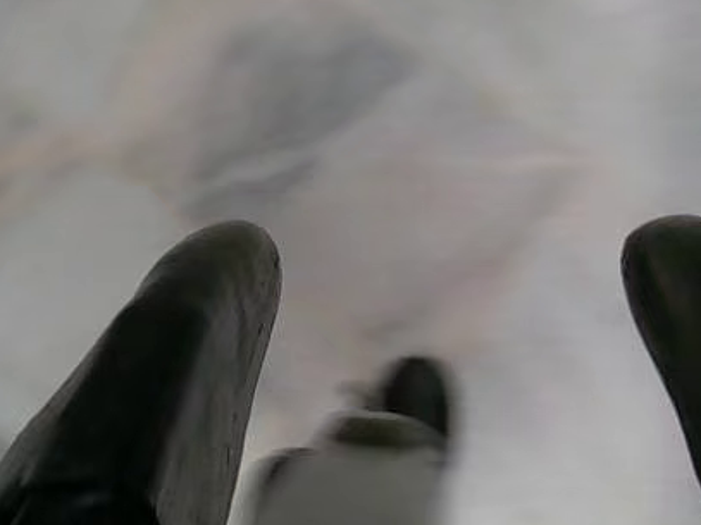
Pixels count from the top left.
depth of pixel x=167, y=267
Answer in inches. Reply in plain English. About 3.4 inches.
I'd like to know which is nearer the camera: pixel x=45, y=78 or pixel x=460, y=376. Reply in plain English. Pixel x=460, y=376, it seems.
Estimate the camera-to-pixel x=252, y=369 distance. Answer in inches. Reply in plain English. 3.6 inches.
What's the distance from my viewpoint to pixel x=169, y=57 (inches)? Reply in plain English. Roughly 31.4 inches.
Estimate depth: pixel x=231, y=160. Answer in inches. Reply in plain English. Maybe 29.6 inches.
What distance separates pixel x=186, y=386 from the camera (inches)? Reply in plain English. Somewhere near 2.7 inches.
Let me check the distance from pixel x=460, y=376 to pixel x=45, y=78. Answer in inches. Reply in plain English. The distance is about 23.7 inches.
